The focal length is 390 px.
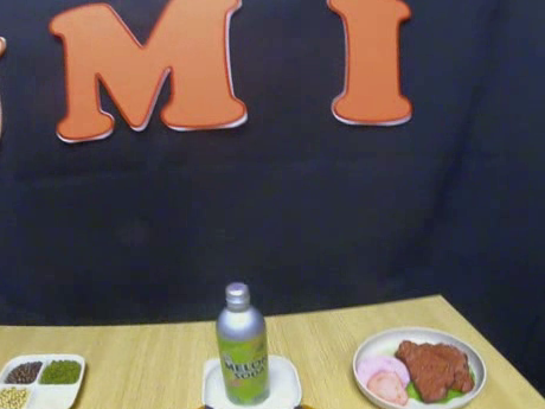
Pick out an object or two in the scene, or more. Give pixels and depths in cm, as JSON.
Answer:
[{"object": "wooden table", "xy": [149, 402], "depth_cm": 45.9}, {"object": "green bottle", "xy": [243, 349], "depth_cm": 42.1}, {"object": "white coaster", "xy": [284, 392], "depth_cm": 47.2}]

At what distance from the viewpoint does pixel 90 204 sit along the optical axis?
707mm

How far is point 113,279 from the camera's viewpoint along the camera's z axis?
2.495 ft

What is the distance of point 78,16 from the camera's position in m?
0.578

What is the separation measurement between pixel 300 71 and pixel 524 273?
636mm

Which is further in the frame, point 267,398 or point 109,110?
point 109,110

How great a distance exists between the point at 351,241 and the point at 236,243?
227mm

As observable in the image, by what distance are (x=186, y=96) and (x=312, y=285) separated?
1.605 feet

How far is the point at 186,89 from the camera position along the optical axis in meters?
0.646

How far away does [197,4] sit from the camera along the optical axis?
23.29 inches

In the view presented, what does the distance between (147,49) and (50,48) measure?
0.660ft

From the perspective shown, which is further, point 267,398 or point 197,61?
point 197,61

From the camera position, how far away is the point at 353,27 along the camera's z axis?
0.617 meters

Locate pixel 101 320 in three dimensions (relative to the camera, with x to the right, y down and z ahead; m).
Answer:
(-0.395, 0.298, 0.795)

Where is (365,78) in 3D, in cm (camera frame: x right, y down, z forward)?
(16.6, -26.1, 65.0)

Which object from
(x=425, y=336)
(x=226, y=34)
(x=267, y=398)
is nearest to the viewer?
(x=267, y=398)

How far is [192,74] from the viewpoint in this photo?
2.089 feet

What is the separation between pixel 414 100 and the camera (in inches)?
26.16
